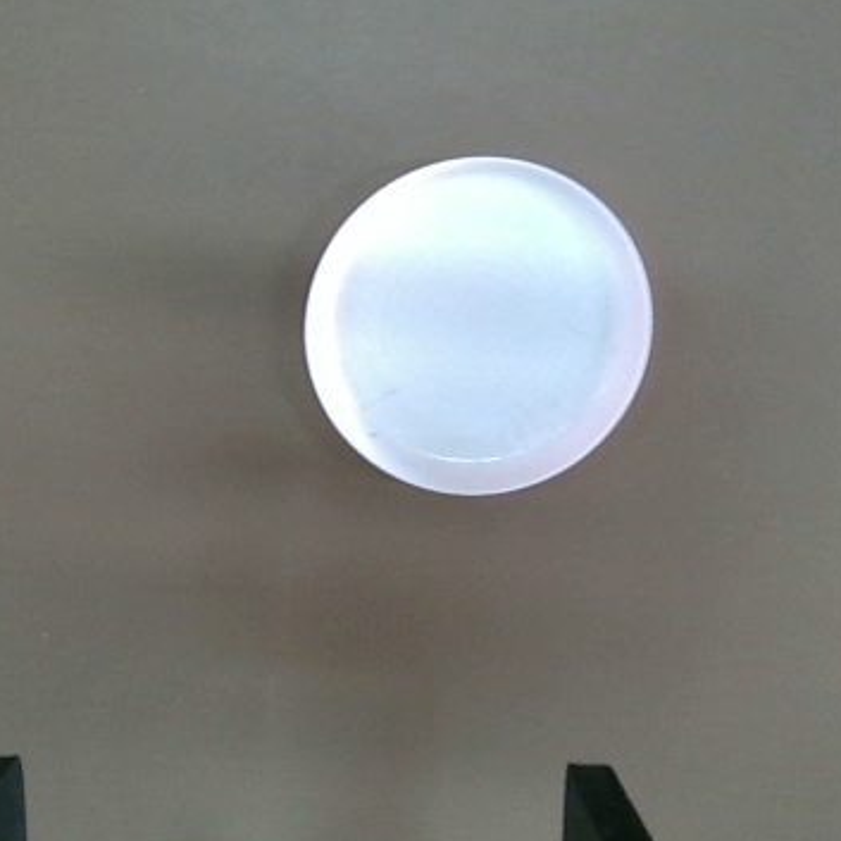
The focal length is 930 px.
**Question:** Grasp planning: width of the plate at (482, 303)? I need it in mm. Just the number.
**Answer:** 184

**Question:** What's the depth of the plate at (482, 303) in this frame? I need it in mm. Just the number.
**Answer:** 497

